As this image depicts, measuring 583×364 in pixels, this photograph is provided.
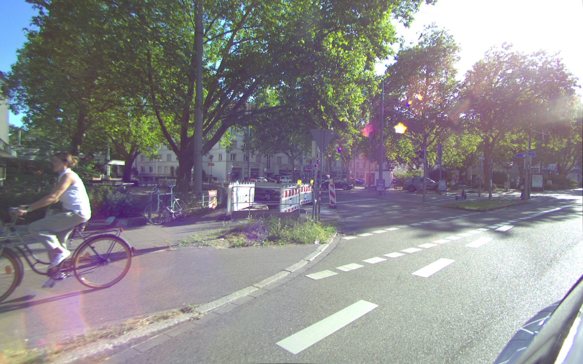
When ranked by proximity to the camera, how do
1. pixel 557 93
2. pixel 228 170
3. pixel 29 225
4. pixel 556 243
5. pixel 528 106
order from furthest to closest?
pixel 228 170 > pixel 557 93 > pixel 528 106 > pixel 556 243 > pixel 29 225

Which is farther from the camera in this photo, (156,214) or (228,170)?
(228,170)

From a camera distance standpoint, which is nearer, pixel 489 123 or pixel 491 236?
pixel 491 236

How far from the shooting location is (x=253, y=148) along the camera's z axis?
61.0 metres

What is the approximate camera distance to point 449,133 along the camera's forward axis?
4273cm

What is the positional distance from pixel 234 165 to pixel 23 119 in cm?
4918

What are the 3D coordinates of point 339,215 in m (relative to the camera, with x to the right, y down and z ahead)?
(2.09, 1.41, 12.02)

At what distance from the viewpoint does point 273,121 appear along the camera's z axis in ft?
90.5

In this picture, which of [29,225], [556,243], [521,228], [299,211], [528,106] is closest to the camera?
[29,225]

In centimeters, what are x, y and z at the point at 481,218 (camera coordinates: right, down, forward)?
(700, 141, 1091)

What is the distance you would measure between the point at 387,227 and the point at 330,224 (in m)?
1.73

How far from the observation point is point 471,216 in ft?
37.9

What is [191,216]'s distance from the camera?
10.1 m

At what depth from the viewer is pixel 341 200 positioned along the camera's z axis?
19692 millimetres

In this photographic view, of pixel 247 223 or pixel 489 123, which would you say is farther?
pixel 489 123

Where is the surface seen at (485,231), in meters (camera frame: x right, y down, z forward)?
(5.49, 1.42, 8.37)

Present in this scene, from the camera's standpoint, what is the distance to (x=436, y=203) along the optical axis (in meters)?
17.0

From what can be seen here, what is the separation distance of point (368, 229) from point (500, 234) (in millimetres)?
3440

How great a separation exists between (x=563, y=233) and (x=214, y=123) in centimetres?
2332

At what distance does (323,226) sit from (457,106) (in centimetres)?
3704

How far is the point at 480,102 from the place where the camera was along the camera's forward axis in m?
35.6

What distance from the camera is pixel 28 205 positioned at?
10.8 ft

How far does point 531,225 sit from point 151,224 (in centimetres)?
1144
